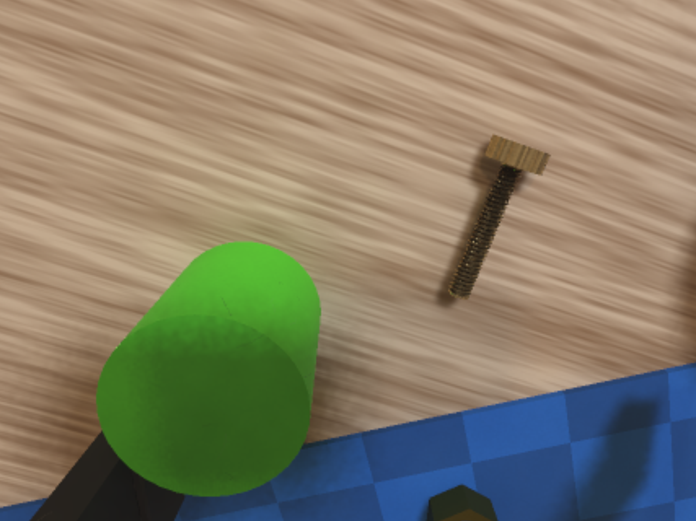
1. Is it the case that the bolt at column 494, row 207 lies farther from the camera than the nut at column 458, row 510? (Y/N)
N
2. Need the closer of the cylinder at column 217, row 375 and the spot at pixel column 338, row 472 to the camera.
the cylinder at column 217, row 375
3. The spot at pixel column 312, row 7 and the spot at pixel column 550, row 482: which one is nearer to the camera?
the spot at pixel column 312, row 7
4. What's the depth of the spot at pixel column 90, row 100 in this frame? Give it in centimetres. Roughly is fine.
10 centimeters
5. Depth to the spot at pixel column 587, row 64, please. Give it in centimetres. Roughly is fine.
10 centimeters
6. At what distance from the camera does the spot at pixel column 688, row 240 appear? Give it in centimetres. Roughly is fine.
12 centimeters
